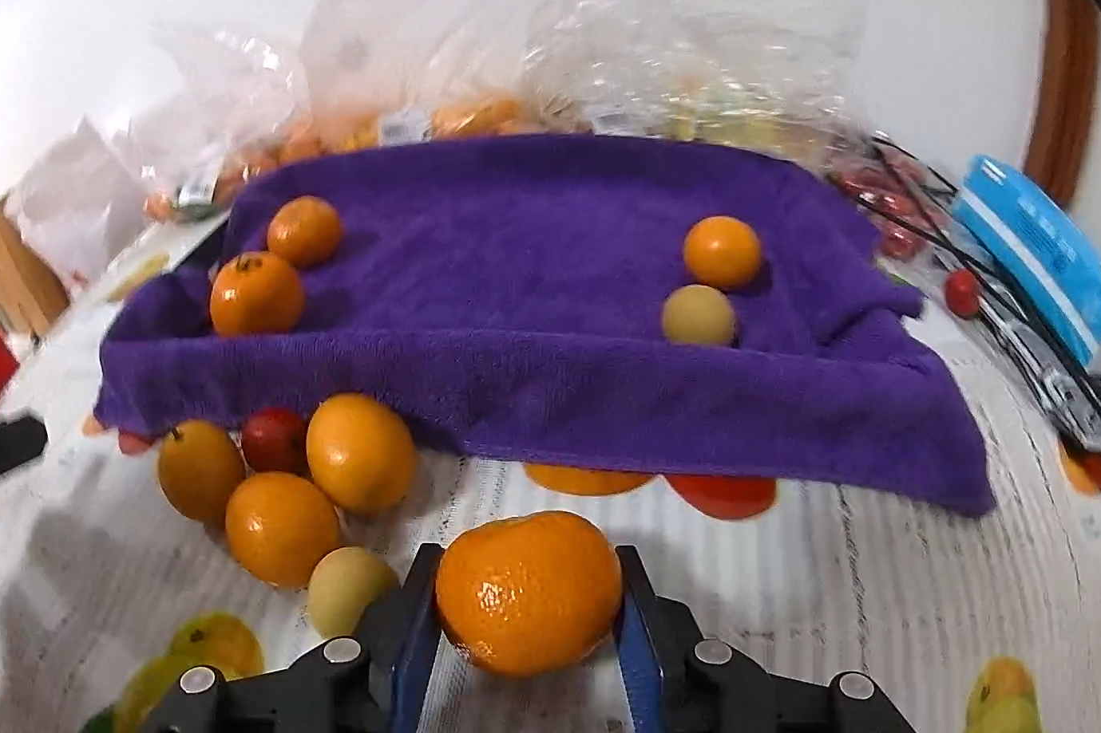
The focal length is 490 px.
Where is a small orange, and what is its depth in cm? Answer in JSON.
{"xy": [524, 590], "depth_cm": 9.1}
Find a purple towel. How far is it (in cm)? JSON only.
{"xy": [493, 292], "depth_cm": 20.7}
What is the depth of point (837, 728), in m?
0.06
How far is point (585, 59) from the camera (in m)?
0.25
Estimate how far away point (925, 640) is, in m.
0.10
